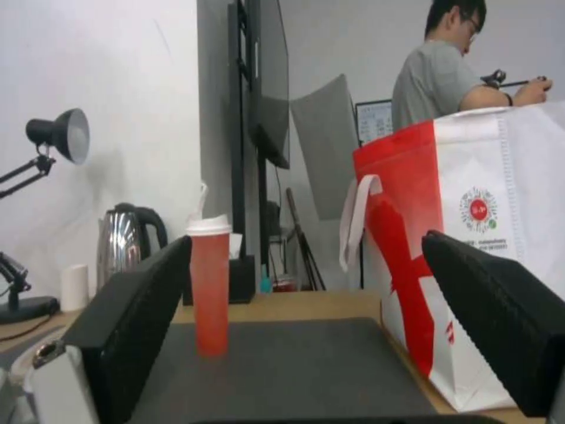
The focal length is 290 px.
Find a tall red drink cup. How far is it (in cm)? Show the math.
Position in the image: (209, 282)
Edges: (192, 287), (228, 284)
Size in the image = sqrt((228 - 192)^2 + (287 - 284)^2) = 36 px
Actual size ≈ 6.6 cm
Distance from the camera = focal length * actual size / size in the image = 290 * 6.6 / 36 = 53.2 cm
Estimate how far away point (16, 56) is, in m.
1.03
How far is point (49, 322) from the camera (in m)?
0.75
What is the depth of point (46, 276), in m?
1.04
